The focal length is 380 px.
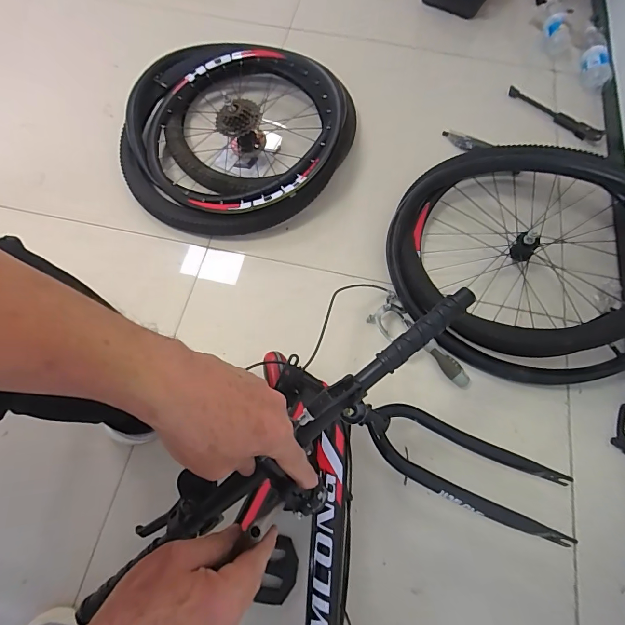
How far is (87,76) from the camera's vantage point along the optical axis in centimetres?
112.4

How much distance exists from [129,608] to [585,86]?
4.673 ft

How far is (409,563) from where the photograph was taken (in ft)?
2.13

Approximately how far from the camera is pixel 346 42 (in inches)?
44.39

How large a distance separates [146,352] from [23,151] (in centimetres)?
115.9

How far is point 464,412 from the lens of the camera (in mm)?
742

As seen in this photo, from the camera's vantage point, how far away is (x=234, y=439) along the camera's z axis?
26.4 cm

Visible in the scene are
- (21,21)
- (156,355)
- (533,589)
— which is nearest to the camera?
(156,355)

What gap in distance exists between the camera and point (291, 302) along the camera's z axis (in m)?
0.85

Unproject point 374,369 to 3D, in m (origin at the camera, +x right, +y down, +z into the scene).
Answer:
(0.069, 0.064, 0.428)

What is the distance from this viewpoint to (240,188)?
0.88 meters

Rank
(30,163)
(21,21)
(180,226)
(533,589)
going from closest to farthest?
(533,589) < (180,226) < (30,163) < (21,21)

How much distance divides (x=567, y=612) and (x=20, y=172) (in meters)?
1.57

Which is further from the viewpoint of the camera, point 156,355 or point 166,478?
point 166,478

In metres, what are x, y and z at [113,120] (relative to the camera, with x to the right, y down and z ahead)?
(-0.534, -0.516, 1.030)

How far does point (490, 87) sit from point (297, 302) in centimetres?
83.2

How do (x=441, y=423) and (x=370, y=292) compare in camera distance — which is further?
(x=370, y=292)

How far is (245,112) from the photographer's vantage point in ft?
2.81

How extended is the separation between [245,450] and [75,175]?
1.11 m

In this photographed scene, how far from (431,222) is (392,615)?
0.75 m

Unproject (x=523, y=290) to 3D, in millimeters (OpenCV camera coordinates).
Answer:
(439, -47, 797)

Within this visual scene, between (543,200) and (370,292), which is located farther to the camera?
(543,200)

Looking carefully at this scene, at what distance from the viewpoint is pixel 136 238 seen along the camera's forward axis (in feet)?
2.97
